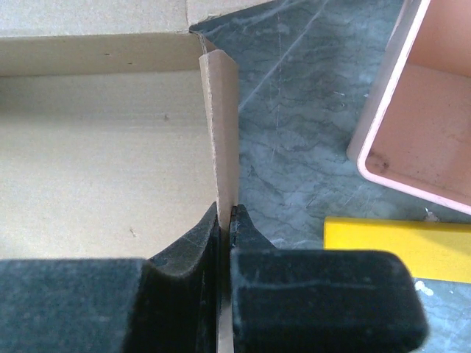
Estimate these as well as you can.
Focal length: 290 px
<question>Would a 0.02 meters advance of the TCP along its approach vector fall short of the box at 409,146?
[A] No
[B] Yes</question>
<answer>[B] Yes</answer>
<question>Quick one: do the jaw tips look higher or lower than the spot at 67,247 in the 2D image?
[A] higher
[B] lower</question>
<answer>[A] higher</answer>
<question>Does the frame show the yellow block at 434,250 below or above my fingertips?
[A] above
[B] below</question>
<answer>[B] below</answer>
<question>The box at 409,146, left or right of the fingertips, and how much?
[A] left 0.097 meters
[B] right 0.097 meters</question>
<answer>[B] right 0.097 meters</answer>
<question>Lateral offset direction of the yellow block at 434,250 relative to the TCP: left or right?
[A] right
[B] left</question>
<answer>[A] right</answer>
